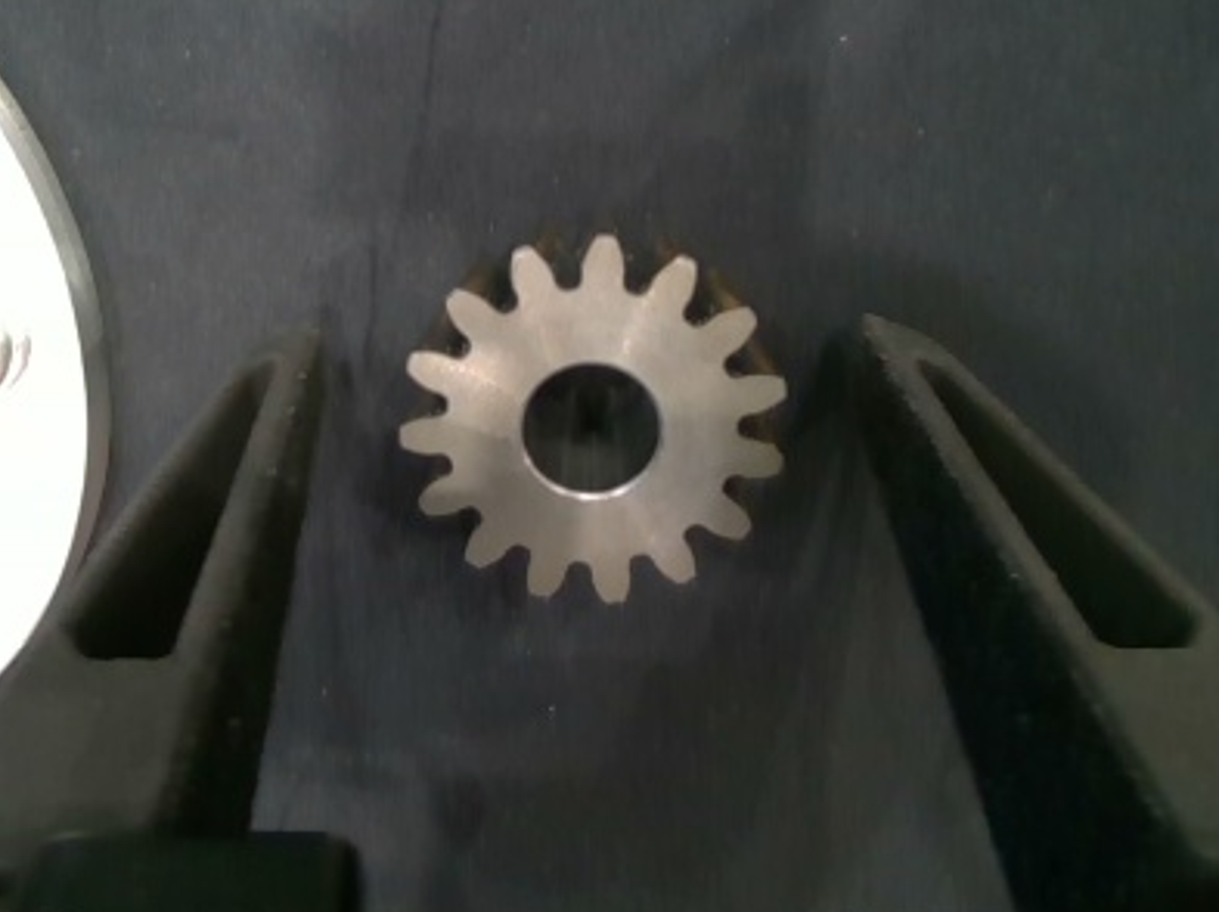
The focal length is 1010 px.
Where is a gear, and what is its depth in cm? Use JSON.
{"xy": [587, 342], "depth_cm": 10.6}
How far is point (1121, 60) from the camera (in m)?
0.115
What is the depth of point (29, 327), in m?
0.130
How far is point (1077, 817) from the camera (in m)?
0.074
